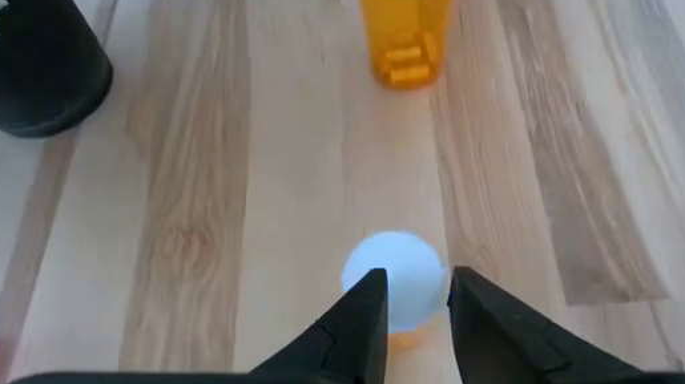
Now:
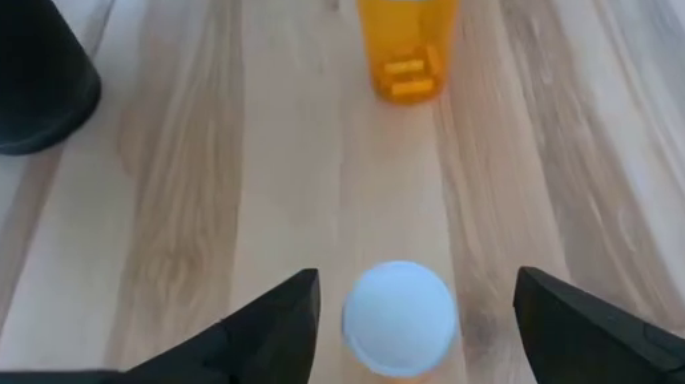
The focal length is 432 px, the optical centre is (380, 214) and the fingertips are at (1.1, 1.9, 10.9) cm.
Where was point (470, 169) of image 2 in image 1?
[463, 151]
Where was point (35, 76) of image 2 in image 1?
[53, 63]
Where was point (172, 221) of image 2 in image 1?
[184, 201]
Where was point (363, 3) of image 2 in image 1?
out of view
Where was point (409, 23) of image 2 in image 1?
[408, 13]
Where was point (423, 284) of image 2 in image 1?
[415, 252]
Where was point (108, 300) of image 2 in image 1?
[125, 277]
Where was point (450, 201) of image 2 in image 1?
[444, 181]
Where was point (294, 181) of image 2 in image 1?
[298, 162]
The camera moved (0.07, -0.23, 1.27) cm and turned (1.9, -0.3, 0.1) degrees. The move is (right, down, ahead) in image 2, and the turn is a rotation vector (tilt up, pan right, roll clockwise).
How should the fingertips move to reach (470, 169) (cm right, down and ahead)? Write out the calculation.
Match in image 1: (463, 151)
Lens distortion: small
With the camera's turn undone = (463, 151) rotated by (-1.9, 0.3, -0.1) degrees = (465, 165)
Shift in x = 465 − 470 = -5 px, too small to triangulate
Estimated depth ≈ 18.7 cm
Right of the camera = (x − centre x) × depth / focal length = (470 − 380) × 18.7 / 432 = 3.9 cm
Down from the camera = (y − centre y) × depth / focal length = (169 − 214) × 18.7 / 432 = -1.9 cm
Offset = (right, down, depth) − fingertips = (3.9, -1.9, 18.7) − (1.1, 1.9, 10.9) = (2.8, -3.8, 7.8) cm
Between the fingers? no
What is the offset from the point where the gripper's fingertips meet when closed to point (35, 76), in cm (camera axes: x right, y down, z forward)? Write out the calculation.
Match in image 1: (53, 63)
Lens distortion: small
With the camera's turn undone = (53, 63) rotated by (-1.9, 0.3, -0.1) degrees = (60, 80)
Shift in x = 60 − 35 = 25 px
Pixels from centre = 60 − 380 = -320 px
Depth = (focal length × move right − pixels from centre × move ahead) / shift = (432 × 0.07 − (-320) × 1.27) / 25 = (30.24 − (-406.4)) / 25 = 436.64 / 25 = 17.5 cm
Right of the camera ≈ -14.2 cm
Down from the camera ≈ -5.6 cm
Offset = (right, down, depth) − fingertips = (-14.2, -5.6, 17.5) − (1.1, 1.9, 10.9) = (-15.3, -7.5, 6.6) cm
Between the fingers? no
